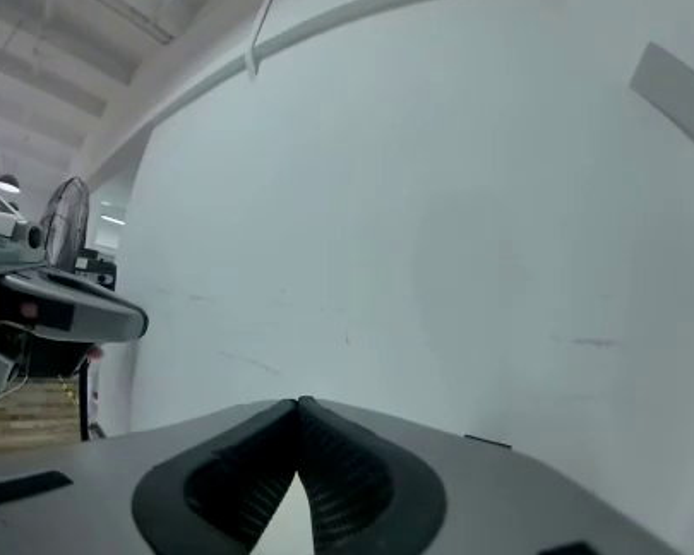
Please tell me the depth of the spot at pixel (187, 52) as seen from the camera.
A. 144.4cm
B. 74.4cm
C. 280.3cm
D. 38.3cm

A

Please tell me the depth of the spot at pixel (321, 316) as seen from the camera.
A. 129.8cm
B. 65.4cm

B

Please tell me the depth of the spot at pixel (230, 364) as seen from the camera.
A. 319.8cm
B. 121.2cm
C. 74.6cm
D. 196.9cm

C

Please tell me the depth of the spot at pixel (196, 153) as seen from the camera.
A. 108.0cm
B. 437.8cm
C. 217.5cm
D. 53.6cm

A

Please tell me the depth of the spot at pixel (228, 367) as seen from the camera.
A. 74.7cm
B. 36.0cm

A

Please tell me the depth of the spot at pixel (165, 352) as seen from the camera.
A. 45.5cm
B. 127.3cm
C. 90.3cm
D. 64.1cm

C

